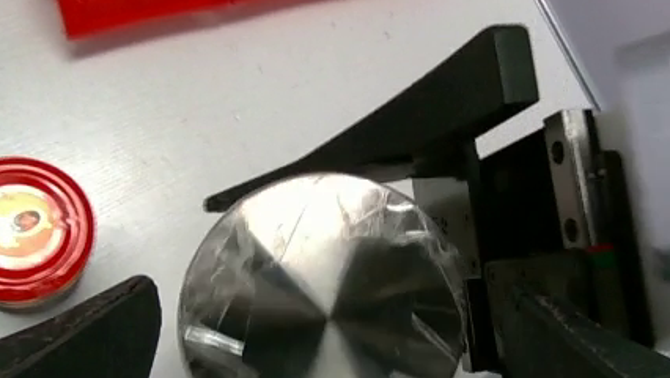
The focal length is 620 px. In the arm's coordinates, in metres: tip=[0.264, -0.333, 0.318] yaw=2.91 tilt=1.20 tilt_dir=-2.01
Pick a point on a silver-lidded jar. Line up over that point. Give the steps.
Silver-lidded jar: pixel (321, 315)
Spot straight below the gripper: (327, 292)
Gap right in the image ≈ -0.001 m
Gap up in the image ≈ -0.005 m
Image right, in the arm's axes = (cos(yaw), sin(yaw)) = (cos(2.91), sin(2.91)) = (-0.973, 0.230)
Image up, in the arm's axes = (-sin(yaw), cos(yaw)) = (-0.230, -0.973)
Move = gap right × image right + gap up × image up = -0.001 × (-0.973, 0.230) + (-0.005) × (-0.230, -0.973) = (0.002, 0.005) m
Goal = tip + move = (0.264, -0.333) + (0.002, 0.005) = (0.266, -0.328) m
Length of the move = √(0.002² + 0.005²) = 0.005 m
Lined up before the move (within 0.02 m)? 0.005 < 0.02, so yes
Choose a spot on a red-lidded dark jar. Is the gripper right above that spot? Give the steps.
Red-lidded dark jar: pixel (13, 224)
Spot straight below the gripper: (327, 292)
Gap right in the image ≈ -0.077 m
Gap up in the image ≈ 0.048 m
Image right, in the arm's axes = (cos(yaw), sin(yaw)) = (cos(2.91), sin(2.91)) = (-0.973, 0.230)
Image up, in the arm's axes = (-sin(yaw), cos(yaw)) = (-0.230, -0.973)
Move = gap right × image right + gap up × image up = -0.077 × (-0.973, 0.230) + 0.048 × (-0.230, -0.973) = (0.064, -0.064) m
Goal = tip + move = (0.264, -0.333) + (0.064, -0.064) = (0.328, -0.397) m
Length of the move = √(0.064² + (-0.064)²) = 0.091 m
Lined up (within 0.02 m)? 0.091 ≥ 0.02, so no
